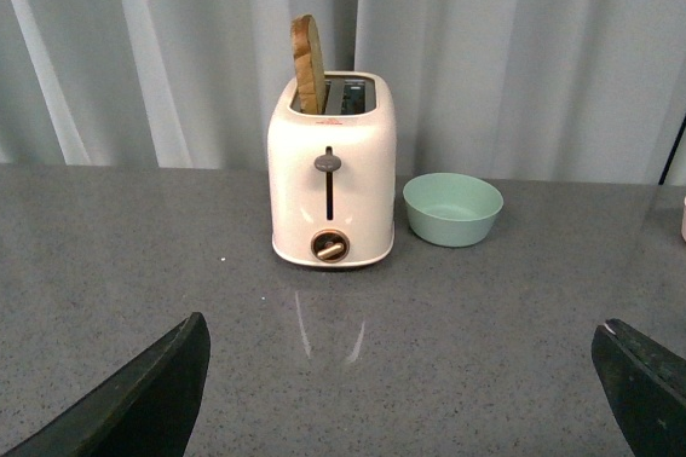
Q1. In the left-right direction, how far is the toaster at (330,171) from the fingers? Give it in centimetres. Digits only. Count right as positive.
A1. -2.9

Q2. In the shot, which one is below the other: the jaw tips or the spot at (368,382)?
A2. the spot at (368,382)

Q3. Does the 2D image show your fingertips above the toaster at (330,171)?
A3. no

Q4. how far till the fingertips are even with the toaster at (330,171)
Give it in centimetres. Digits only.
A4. 32.5

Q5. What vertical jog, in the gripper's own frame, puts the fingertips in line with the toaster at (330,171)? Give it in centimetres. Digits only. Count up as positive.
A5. -10.0

